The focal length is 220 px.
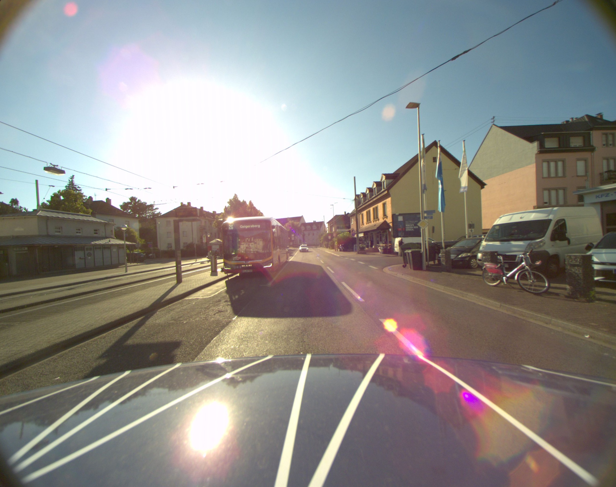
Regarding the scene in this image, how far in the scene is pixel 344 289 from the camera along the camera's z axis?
7.91 metres

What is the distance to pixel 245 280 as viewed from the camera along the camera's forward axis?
35.8 feet

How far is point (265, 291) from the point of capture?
320 inches

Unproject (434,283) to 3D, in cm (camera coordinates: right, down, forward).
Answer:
(468, 140, 810)

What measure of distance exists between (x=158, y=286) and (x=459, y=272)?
1447 centimetres

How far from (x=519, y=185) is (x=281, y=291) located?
36063mm

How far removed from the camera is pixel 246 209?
2117 inches

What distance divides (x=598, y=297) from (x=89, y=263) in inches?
1397

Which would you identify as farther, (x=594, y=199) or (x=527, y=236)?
(x=594, y=199)

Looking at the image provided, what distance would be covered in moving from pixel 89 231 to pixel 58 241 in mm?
4946

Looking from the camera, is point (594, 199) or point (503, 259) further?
point (594, 199)

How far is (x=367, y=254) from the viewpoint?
27.4 meters

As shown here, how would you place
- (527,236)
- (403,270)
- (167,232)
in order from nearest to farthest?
(527,236) < (403,270) < (167,232)

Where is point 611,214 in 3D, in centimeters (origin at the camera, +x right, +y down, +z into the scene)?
(1937, -198, 1384)

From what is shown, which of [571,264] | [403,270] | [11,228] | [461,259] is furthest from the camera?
[11,228]

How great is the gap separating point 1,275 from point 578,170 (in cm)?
5832

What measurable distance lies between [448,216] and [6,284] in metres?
39.0

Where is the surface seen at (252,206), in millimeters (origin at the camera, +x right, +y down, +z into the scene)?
(-16852, -11522, 64163)

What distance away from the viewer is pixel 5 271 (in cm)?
1649

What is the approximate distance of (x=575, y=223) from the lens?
784 centimetres

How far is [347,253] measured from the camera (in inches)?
1215

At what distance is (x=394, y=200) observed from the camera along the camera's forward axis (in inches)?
1008

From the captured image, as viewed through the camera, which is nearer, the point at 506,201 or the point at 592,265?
the point at 592,265
